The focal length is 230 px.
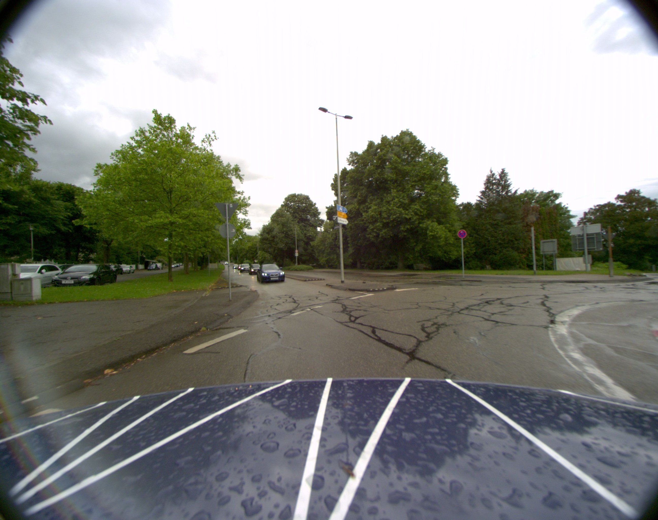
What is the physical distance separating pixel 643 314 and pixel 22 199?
41.9 metres

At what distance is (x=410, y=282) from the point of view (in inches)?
607

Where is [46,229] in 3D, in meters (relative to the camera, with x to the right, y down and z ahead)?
(-30.07, -3.55, 24.49)

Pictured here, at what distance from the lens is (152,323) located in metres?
6.38

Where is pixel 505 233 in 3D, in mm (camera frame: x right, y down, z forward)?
(21089, -3503, 27872)

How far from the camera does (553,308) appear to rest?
6.87 metres

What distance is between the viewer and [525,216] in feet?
93.4

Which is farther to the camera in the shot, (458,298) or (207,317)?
(458,298)

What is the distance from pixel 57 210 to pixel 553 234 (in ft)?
207

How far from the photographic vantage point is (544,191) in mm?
37805

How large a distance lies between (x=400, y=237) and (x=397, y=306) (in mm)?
21285

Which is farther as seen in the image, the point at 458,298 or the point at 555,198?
the point at 555,198

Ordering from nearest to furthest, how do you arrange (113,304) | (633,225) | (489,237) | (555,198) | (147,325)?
(147,325)
(113,304)
(489,237)
(555,198)
(633,225)

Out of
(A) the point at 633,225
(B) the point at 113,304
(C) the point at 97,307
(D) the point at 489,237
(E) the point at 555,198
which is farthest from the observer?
(A) the point at 633,225

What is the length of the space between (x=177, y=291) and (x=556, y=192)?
5310cm

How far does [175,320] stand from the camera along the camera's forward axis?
6721 mm

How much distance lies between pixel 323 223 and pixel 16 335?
2160 inches

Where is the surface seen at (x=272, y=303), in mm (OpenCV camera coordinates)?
(-2286, 1639, 9178)

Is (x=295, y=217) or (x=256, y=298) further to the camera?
(x=295, y=217)

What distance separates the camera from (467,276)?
17.8 metres

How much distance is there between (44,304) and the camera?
8846 millimetres

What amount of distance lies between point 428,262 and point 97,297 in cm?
3643

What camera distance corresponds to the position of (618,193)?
166 ft
